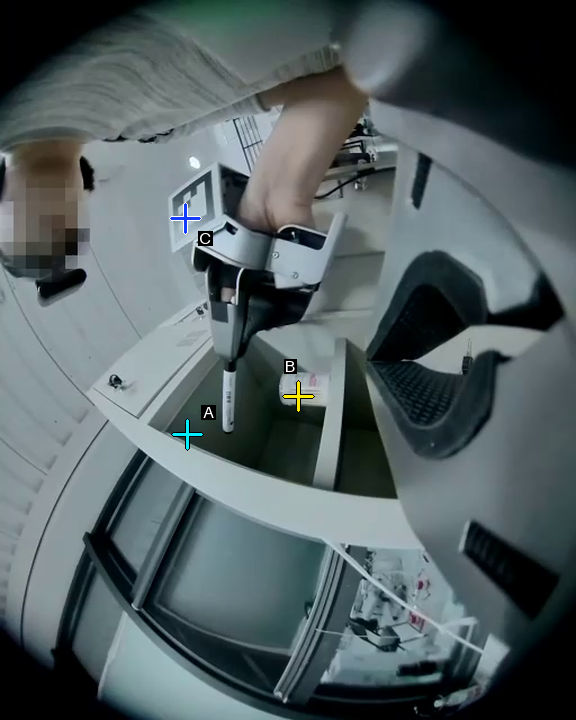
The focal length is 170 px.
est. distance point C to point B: 25.1 cm
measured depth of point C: 10.7 cm
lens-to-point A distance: 26.2 cm
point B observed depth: 25.2 cm
